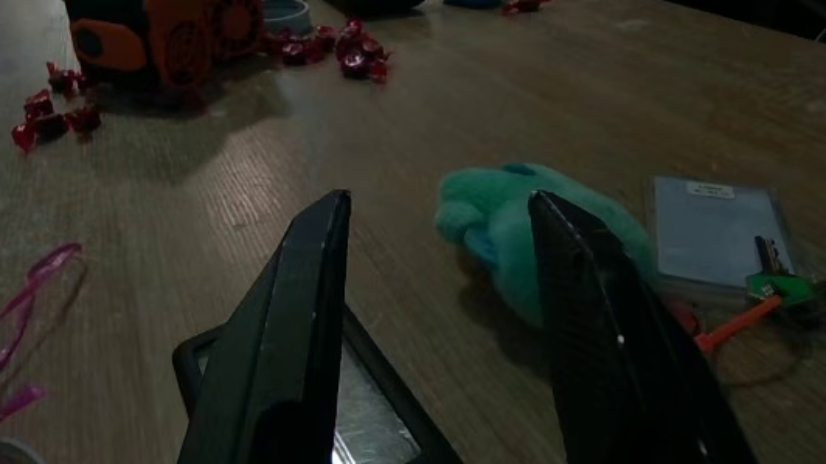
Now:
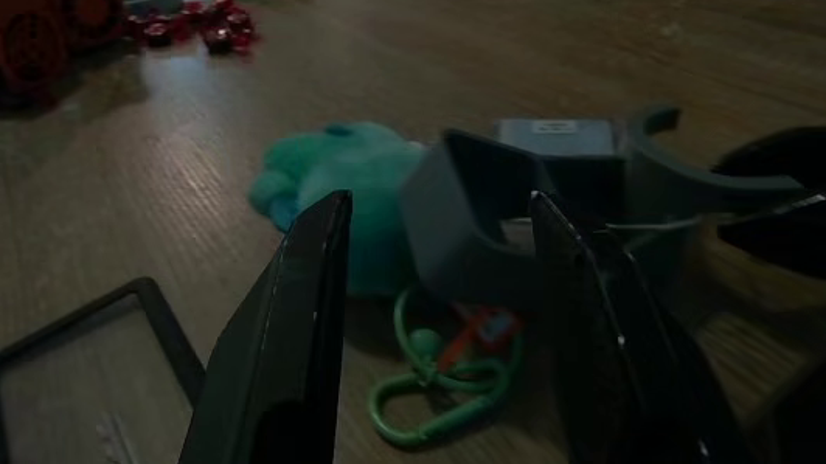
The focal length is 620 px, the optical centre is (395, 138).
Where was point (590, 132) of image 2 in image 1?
[748, 199]
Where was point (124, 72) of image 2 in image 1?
[265, 85]
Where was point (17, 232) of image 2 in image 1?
[189, 226]
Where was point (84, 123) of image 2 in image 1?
[235, 130]
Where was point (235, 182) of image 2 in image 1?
[394, 205]
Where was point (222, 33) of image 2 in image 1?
[358, 59]
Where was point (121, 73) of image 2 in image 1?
[262, 87]
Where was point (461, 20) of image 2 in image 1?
[594, 73]
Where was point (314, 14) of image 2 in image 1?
[443, 51]
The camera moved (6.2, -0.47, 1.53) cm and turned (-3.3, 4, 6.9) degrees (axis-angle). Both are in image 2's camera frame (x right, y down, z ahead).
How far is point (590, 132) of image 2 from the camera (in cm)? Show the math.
Match in image 1: (748, 199)
Lens distortion: small
Corrected for the turn = (748, 199) rotated by (3.3, -4, -6.9) degrees = (695, 123)
Disparity in x = 695 − 590 = 105 px
Pixels from centre = 695 − 395 = 300 px
Depth = (focal length × move right − pixels from centre × move ahead) / disparity = (620 × 6.2 − 300 × 1.53) / 105 = (3844 − 459) / 105 = 3385 / 105 = 32.2 cm
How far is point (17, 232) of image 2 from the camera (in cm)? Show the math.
Match in image 1: (189, 226)
Lens distortion: small
Corrected for the turn = (189, 226) rotated by (3.3, -4, -6.9) degrees = (152, 219)
Disparity in x = 152 − 17 = 135 px
Pixels from centre = 152 − 395 = -243 px
Depth = (focal length × move right − pixels from centre × move ahead) / disparity = (620 × 6.2 − (-243) × 1.53) / 135 = (3844 − (-371.79)) / 135 = 4215.79 / 135 = 31.2 cm
